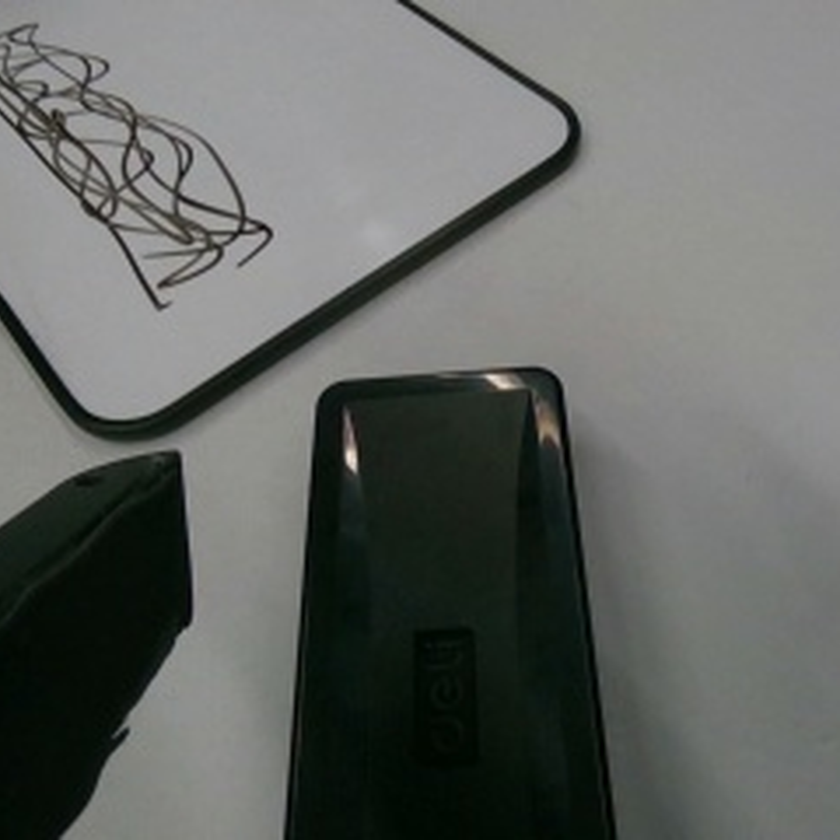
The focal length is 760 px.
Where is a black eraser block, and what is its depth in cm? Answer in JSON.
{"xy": [449, 750], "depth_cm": 11.7}
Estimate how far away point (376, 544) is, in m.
0.135
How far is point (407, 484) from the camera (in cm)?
14.0
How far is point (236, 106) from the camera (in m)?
0.234
